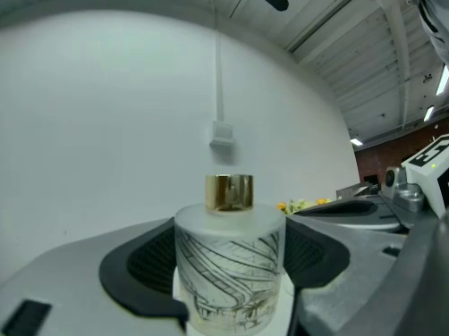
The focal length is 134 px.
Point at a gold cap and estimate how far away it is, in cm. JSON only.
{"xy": [228, 193], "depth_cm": 7.2}
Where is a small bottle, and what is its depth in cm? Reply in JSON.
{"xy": [231, 275], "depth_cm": 5.7}
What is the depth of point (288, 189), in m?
0.62
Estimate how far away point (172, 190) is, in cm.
38.6
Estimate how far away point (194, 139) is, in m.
0.47
